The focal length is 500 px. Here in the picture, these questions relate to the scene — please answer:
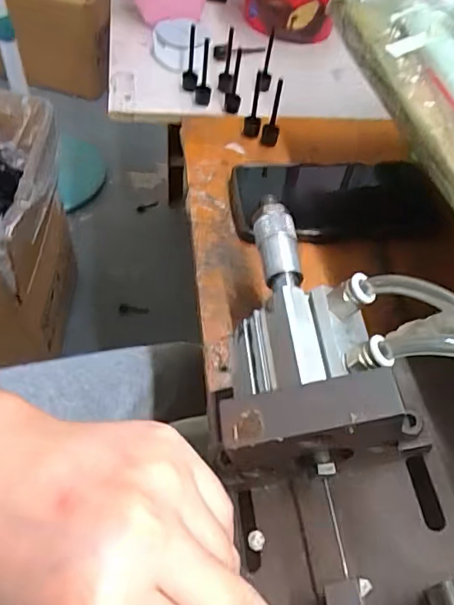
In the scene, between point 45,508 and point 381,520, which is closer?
point 45,508

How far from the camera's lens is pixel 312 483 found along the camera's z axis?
249mm

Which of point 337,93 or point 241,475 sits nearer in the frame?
point 241,475

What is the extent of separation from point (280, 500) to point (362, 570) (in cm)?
4.6

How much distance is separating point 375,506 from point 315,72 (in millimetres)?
451

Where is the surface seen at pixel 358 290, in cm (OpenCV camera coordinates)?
(5.9, -0.6, 22.3)

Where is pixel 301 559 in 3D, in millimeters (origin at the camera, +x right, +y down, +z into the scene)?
(34, 114, 236)

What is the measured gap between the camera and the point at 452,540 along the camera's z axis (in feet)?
0.738

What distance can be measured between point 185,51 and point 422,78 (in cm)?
27.0

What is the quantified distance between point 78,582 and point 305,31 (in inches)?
21.77

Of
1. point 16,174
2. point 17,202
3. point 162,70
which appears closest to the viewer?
point 162,70

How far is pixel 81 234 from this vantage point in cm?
128.4

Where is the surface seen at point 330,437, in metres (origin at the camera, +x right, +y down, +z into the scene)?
(0.042, 0.053, 0.203)

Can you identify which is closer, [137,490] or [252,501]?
[137,490]

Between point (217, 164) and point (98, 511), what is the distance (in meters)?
0.311

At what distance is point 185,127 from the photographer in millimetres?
445

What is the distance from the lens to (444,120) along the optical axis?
250 mm

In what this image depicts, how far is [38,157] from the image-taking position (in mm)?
835

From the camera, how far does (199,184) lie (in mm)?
401

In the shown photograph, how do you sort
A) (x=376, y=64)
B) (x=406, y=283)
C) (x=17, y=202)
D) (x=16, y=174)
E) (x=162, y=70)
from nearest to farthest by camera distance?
(x=406, y=283) < (x=376, y=64) < (x=162, y=70) < (x=17, y=202) < (x=16, y=174)

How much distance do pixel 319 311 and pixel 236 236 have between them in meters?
0.158

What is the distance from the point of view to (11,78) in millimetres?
1144

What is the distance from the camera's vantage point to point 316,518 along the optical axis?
0.243 m
